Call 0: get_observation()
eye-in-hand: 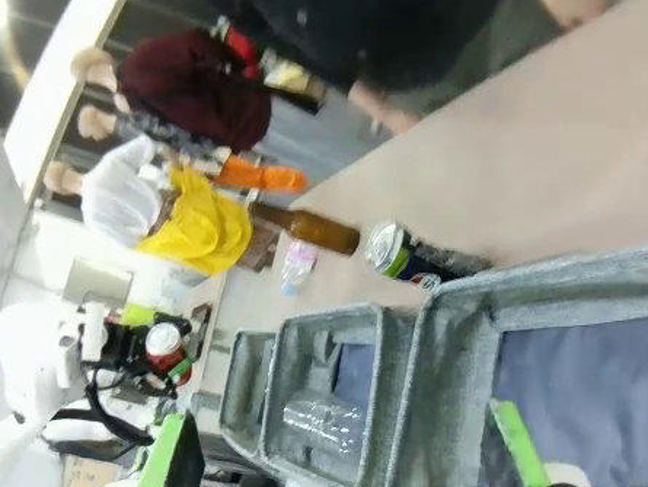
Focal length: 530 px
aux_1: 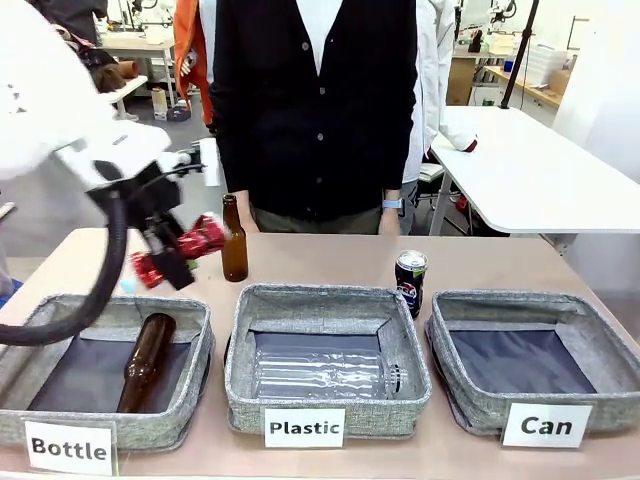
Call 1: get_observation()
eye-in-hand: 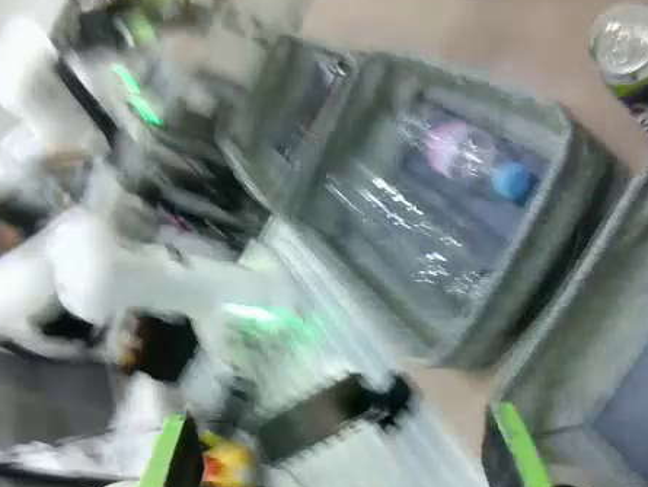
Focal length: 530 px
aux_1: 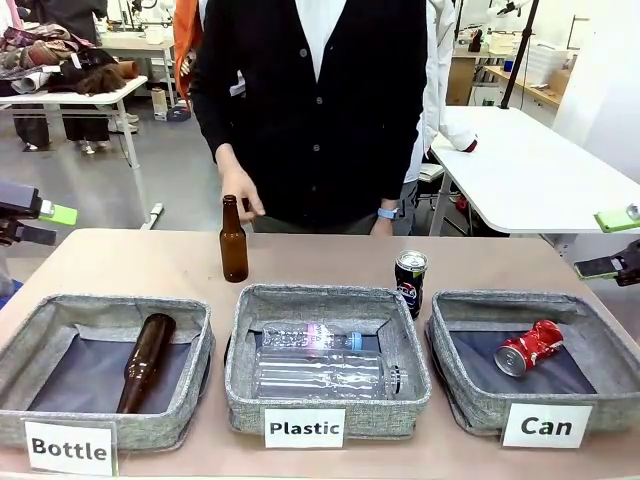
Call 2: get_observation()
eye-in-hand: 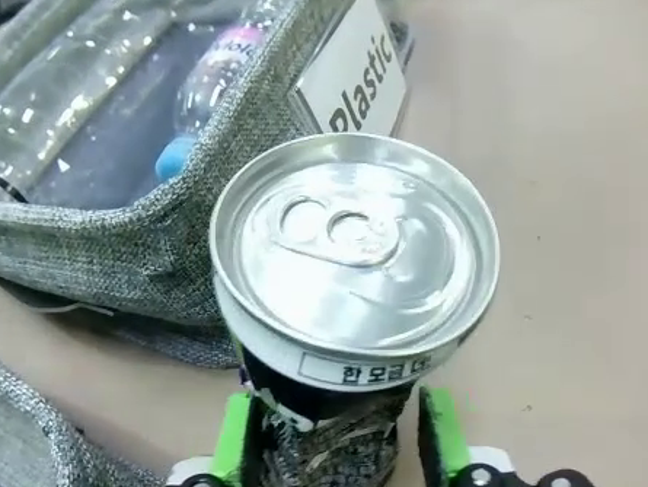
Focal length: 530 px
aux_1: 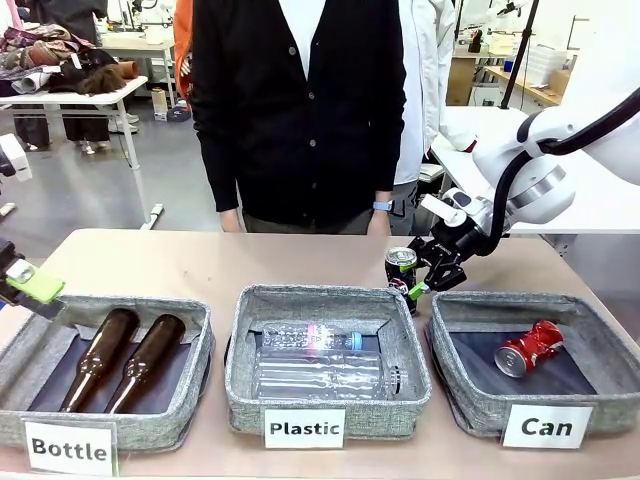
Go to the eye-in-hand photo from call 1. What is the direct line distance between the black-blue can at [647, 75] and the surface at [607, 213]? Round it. 15 cm
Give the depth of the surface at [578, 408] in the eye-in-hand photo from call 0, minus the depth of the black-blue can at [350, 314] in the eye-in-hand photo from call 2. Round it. 28 cm
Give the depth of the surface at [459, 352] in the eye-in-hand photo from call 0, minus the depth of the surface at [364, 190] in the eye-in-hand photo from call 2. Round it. 39 cm
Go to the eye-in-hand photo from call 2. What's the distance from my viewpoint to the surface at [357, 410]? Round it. 12 cm
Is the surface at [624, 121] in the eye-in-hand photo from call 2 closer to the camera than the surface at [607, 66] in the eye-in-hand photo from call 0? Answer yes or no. yes
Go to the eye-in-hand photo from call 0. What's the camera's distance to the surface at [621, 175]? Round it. 42 cm
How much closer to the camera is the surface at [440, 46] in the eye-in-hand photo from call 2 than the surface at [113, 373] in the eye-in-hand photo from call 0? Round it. 39 cm
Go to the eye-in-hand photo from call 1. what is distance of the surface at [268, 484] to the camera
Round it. 85 cm
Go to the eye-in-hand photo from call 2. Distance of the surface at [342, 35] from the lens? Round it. 24 cm
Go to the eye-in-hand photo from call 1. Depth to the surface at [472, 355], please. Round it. 38 cm
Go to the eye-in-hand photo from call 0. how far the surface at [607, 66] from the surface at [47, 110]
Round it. 537 cm
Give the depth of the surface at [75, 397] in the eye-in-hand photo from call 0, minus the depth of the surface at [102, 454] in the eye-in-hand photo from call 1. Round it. -43 cm
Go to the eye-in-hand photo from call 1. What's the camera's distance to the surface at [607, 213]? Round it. 38 cm
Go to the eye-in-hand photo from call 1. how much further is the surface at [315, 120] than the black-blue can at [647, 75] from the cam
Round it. 52 cm
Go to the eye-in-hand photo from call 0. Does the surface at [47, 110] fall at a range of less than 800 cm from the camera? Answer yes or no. yes
